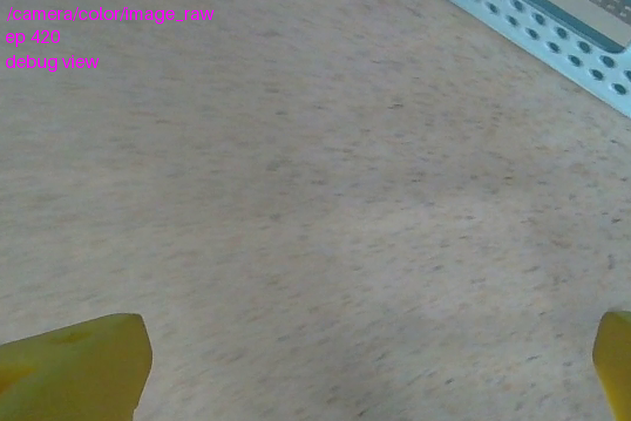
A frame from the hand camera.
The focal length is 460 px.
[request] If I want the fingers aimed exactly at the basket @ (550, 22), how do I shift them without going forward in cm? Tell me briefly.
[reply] Slide 10.0 cm to the right and 3.2 cm up.
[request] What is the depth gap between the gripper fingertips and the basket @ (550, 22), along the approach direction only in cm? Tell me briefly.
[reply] It's 19.3 cm.
